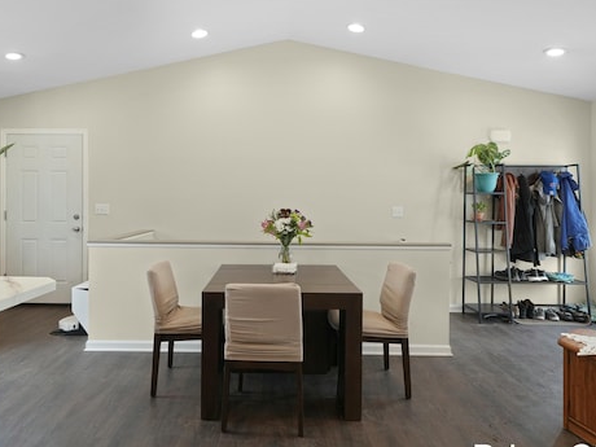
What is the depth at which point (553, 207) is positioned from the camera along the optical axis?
539 centimetres

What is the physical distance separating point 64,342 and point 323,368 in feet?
7.54

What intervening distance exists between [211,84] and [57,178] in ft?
6.85

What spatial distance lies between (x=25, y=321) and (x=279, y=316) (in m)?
3.52

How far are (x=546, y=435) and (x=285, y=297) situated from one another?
5.19 feet

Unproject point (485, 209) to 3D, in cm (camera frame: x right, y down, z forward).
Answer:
(207, -16, 549)

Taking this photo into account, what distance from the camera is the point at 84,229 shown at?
5473mm

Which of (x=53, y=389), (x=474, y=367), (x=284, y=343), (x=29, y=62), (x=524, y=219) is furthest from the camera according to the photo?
(x=524, y=219)

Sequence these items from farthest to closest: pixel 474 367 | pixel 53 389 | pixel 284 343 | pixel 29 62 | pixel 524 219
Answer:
pixel 524 219 → pixel 29 62 → pixel 474 367 → pixel 53 389 → pixel 284 343

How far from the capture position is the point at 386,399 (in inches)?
123

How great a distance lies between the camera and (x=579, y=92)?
17.6ft

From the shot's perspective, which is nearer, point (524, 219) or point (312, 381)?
point (312, 381)

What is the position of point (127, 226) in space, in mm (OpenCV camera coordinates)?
(-1969, 29, 5493)

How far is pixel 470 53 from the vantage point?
4.87m

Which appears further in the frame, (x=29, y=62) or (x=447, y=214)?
(x=447, y=214)

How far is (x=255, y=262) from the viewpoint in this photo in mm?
3988

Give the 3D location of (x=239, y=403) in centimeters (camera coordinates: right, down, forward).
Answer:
(-37, 110, 300)

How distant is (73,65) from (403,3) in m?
3.32

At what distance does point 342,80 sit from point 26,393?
14.2 ft

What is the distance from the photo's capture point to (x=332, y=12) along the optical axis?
446cm

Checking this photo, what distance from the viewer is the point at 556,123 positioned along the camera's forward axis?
564cm

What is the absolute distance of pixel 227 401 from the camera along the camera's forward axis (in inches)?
103

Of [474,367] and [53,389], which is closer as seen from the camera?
[53,389]
